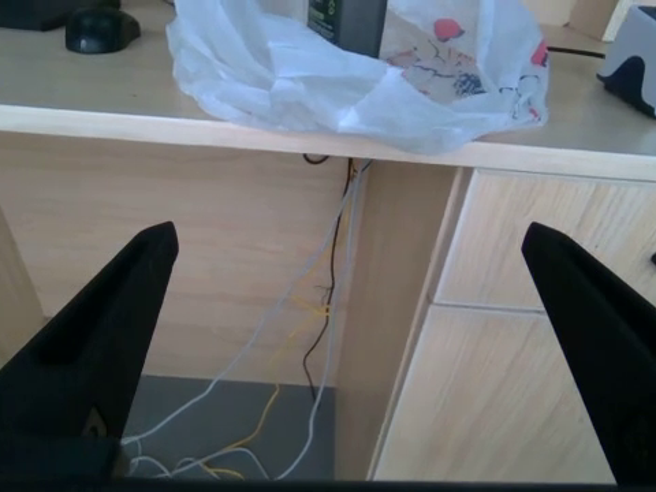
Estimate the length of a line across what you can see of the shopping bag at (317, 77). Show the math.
True size ≈ 29.0 cm
Edges: (174, 77), (548, 77)
Apparent size = 548 - 174 = 374 px
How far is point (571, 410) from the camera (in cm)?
50.9
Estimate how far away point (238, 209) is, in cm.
87.6
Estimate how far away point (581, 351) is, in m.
0.103
